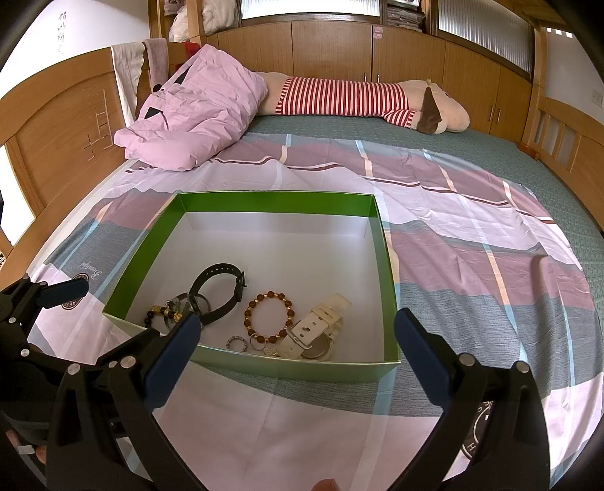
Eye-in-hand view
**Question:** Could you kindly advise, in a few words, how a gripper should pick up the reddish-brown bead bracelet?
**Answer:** Gently, without pulling on the beads.

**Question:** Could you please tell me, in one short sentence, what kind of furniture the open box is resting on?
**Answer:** The open box is resting on a bed.

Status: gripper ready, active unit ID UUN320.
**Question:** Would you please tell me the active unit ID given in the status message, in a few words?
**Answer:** The unit ID is UUN320.

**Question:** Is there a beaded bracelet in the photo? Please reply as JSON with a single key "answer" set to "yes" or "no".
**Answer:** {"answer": "yes"}

**Question:** I want to know how far the crumpled pink quilt near (196,121) is from the camera. Tell me briefly.
**Answer:** About 0.531 meters from the camera.

